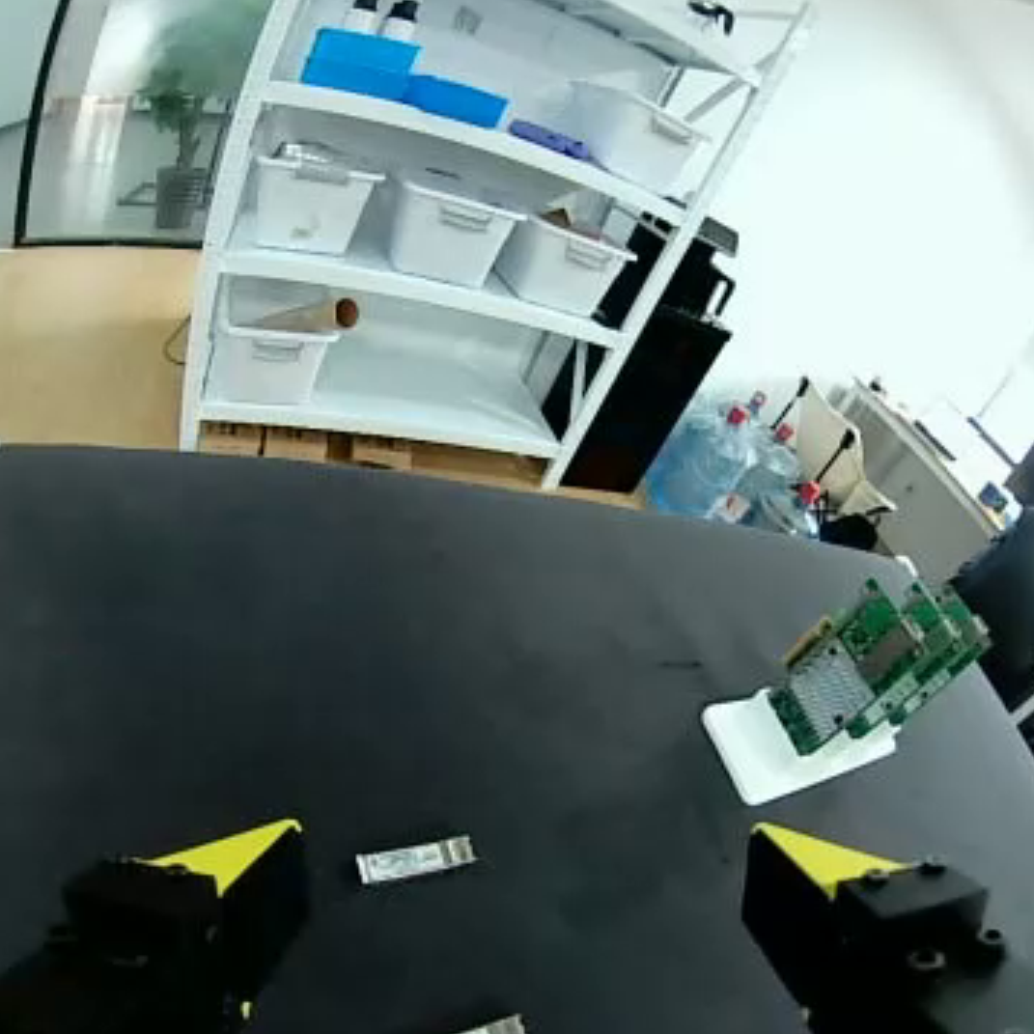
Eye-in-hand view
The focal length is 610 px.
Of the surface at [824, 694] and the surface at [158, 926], the surface at [824, 694] is lower.
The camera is 27.1cm above the tabletop.
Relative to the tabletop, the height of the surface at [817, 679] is 7.5cm.
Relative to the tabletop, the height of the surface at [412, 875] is 0.0cm.
